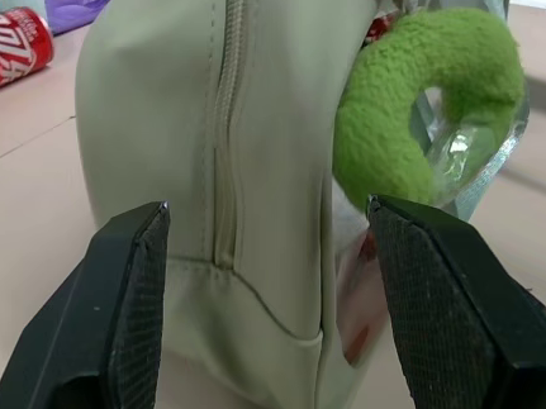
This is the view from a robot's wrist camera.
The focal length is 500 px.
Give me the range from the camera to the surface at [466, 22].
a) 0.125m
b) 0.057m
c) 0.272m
a)
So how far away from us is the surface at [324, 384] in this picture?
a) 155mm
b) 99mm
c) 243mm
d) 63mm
a)
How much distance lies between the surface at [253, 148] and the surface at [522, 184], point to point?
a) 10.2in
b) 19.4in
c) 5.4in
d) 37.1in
a)
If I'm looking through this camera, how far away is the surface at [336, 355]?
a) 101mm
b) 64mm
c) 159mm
c)
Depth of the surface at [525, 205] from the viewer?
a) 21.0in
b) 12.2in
b)
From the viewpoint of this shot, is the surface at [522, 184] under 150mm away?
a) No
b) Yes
a)
